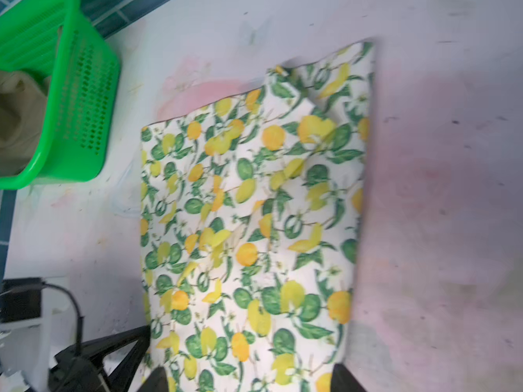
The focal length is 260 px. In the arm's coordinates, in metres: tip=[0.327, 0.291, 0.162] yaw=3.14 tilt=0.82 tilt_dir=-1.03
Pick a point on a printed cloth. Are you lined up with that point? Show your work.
Printed cloth: at (249, 226)
Spot straight below the gripper: (329, 324)
Error right in the picture ≈ -0.073 m
Error up in the picture ≈ 0.085 m
Picture right, in the arm's axes = (cos(yaw), sin(yaw)) = (cos(3.14), sin(3.14)) = (-1.000, 0.002)
Picture up, in the arm's axes = (-sin(yaw), cos(yaw)) = (-0.002, -1.000)
Move = error right * picture right + error up * picture up = -0.073 * (-1.000, 0.002) + 0.085 * (-0.002, -1.000) = (0.073, -0.085) m
Target = tip + move = (0.327, 0.291) + (0.073, -0.085) = (0.400, 0.206) m
Length of the move = sqrt(0.073^2 + (-0.085)^2) = 0.112 m
Lined up (within 0.02 m)? 0.112 >= 0.02, so no
